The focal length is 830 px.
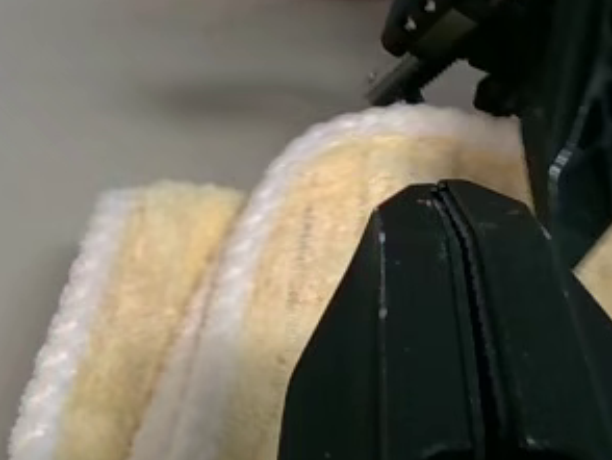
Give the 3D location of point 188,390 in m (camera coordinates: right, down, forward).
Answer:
(-0.022, 0.031, 0.164)

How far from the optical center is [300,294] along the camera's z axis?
0.584ft

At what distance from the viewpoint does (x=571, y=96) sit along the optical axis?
0.17 metres

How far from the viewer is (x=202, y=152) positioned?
0.867 ft

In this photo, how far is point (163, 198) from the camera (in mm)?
212

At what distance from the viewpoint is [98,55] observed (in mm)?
317

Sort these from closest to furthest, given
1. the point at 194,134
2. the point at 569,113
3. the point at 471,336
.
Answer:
the point at 471,336
the point at 569,113
the point at 194,134

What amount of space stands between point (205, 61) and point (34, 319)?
146 millimetres

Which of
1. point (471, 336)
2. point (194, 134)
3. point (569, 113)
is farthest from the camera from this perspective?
point (194, 134)

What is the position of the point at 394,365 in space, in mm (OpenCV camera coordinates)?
(7, 10, 65)

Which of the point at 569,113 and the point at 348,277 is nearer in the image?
the point at 348,277

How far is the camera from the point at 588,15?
176mm

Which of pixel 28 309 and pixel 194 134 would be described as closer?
pixel 28 309

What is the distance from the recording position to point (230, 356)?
0.17m

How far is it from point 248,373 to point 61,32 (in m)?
0.22

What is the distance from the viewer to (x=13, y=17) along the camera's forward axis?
1.113ft

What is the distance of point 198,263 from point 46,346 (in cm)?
3.7

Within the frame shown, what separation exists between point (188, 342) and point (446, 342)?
11.4 centimetres

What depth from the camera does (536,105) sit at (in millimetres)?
175

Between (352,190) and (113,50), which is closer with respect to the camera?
(352,190)

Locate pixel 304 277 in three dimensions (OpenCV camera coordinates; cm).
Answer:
(0.0, 1.0, 18.1)

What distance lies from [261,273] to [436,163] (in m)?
0.05

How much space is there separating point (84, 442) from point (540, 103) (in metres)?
0.12
